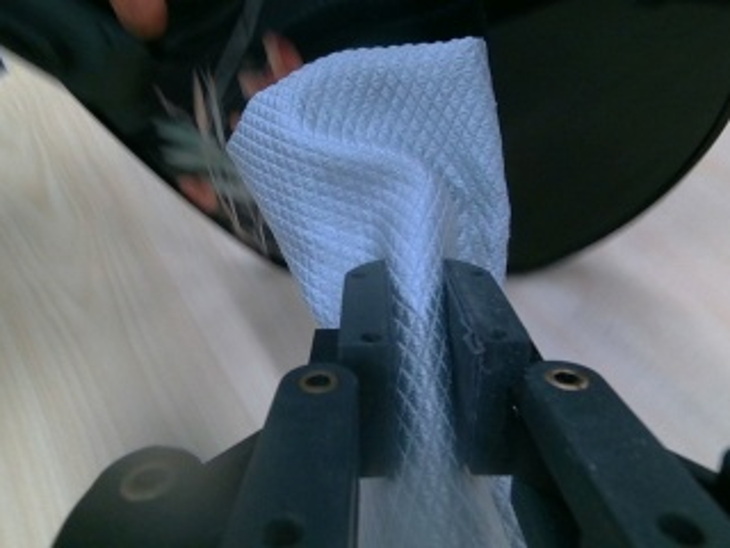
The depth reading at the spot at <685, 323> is 179 mm.
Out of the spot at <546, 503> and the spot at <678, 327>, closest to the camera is the spot at <546, 503>.
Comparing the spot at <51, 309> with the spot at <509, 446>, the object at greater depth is the spot at <51, 309>.
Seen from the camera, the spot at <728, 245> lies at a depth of 191 mm.
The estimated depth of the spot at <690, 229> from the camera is 196 mm.
